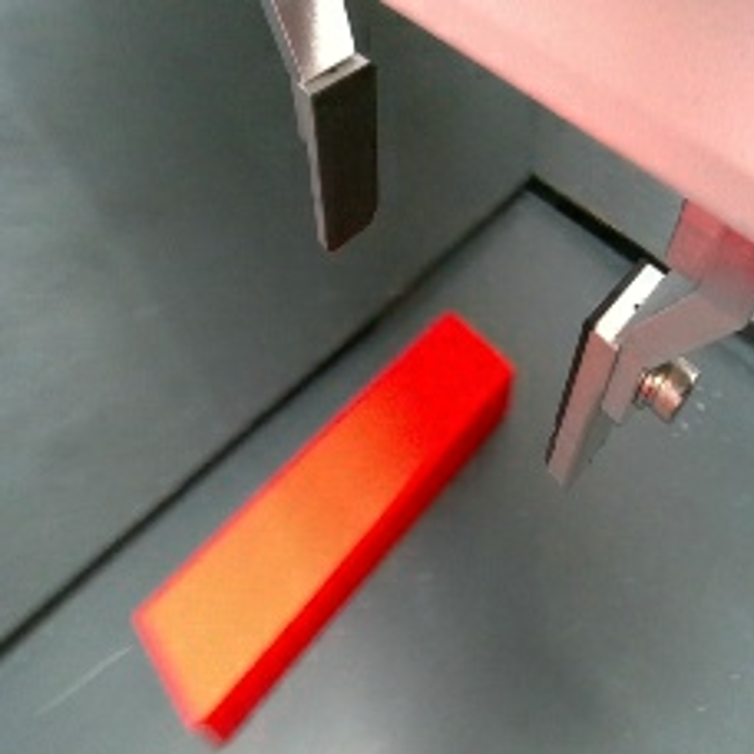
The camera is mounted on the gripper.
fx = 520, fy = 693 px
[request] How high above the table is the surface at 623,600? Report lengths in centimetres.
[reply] Around 0.0 cm
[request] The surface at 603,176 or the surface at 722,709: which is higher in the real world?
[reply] The surface at 603,176
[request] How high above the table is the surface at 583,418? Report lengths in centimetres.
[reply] Around 9.2 cm
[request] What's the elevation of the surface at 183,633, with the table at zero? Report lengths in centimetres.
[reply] Around 2.3 cm
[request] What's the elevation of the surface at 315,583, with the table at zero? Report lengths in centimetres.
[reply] Around 2.2 cm
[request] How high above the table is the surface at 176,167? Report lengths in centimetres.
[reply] Around 6.9 cm
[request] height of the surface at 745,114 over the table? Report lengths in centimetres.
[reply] Around 15.6 cm
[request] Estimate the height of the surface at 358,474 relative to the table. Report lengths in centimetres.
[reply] Around 2.2 cm
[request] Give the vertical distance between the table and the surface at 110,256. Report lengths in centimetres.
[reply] Around 6.0 cm
